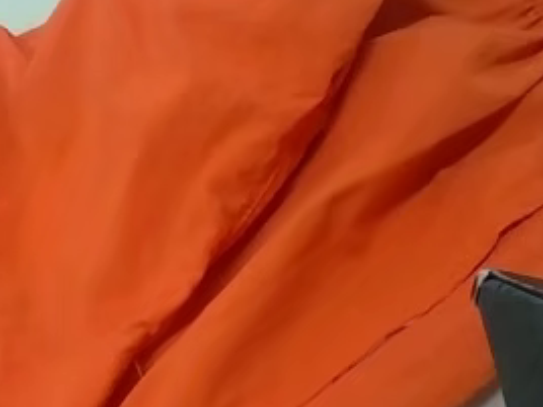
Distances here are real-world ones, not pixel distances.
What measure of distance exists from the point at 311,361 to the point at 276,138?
0.076 m

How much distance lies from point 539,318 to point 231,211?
0.546ft

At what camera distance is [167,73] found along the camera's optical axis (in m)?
0.283

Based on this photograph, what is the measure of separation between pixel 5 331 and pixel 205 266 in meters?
0.072

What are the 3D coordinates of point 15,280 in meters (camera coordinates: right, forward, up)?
(-0.090, 0.270, -0.027)

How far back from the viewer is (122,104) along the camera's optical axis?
11.55 inches

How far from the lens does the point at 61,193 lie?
0.291m

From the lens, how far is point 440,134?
262mm

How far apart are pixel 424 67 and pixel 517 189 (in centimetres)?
5.7

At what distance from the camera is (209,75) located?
0.276m

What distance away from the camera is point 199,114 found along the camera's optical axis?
0.271 meters

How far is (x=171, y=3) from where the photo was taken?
0.294 metres

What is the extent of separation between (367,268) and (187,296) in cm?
5.5

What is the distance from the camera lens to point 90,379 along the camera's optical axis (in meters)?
0.234

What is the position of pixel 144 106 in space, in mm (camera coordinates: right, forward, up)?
(-46, 284, 35)

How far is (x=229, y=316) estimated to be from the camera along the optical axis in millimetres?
231

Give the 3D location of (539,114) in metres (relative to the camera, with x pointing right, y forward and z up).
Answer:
(0.081, 0.264, 0.027)

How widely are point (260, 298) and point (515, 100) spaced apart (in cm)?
10.6
